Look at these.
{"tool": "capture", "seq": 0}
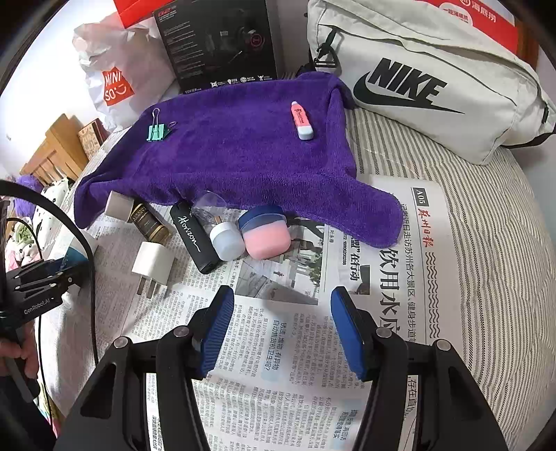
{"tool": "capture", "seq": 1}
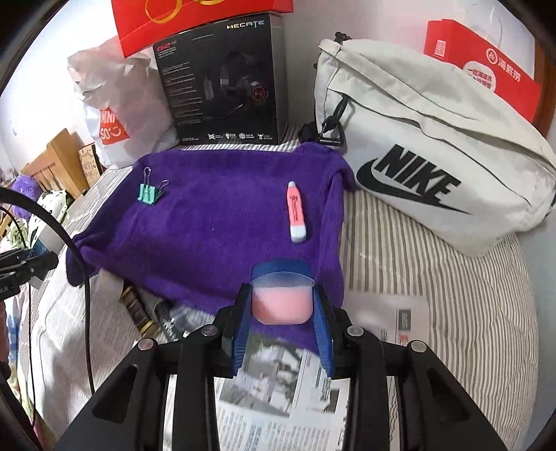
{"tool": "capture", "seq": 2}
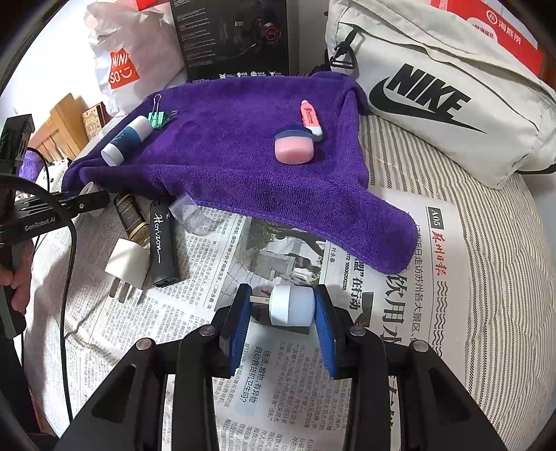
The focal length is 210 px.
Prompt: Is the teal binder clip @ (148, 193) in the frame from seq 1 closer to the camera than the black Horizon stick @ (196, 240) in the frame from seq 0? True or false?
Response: False

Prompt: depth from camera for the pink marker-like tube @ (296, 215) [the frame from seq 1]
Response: 0.229 metres

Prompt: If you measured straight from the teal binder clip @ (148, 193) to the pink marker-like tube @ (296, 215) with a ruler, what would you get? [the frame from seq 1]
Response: 0.223 metres

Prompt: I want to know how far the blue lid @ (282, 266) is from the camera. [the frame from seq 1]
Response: 0.117 metres

